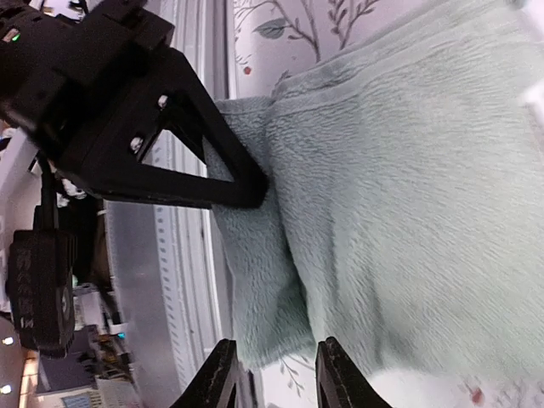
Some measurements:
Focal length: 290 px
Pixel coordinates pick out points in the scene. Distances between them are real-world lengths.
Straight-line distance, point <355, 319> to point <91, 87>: 13.8 cm.
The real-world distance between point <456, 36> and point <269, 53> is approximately 11.1 cm.
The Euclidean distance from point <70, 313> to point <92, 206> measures 92.1 cm.
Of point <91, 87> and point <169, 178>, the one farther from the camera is point <169, 178>.
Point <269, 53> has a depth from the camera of 16.2 cm.
